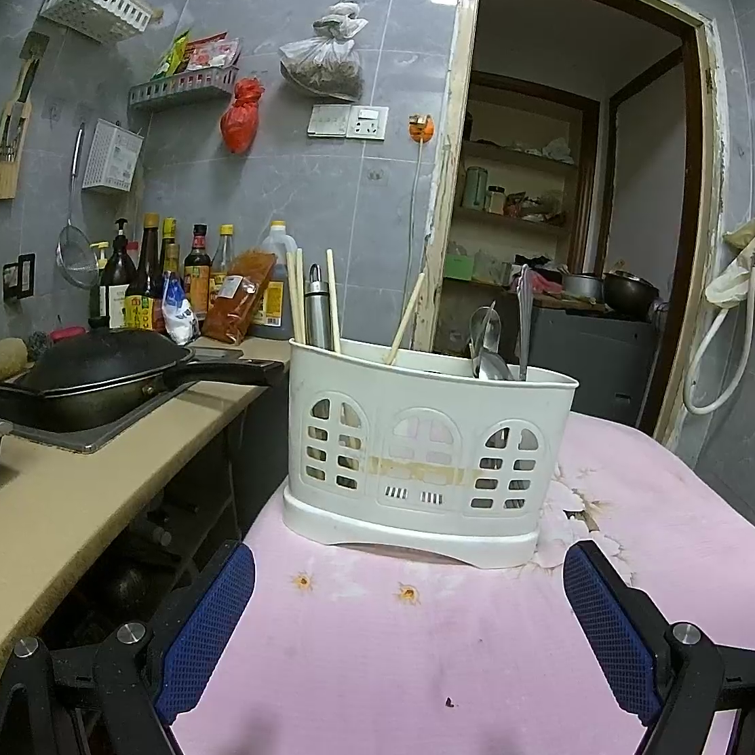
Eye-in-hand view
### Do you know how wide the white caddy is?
17.2 centimetres.

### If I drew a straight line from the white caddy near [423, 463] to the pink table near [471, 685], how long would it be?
12.9 centimetres.

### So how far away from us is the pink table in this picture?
17.7 centimetres.

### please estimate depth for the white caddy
24.6 centimetres.

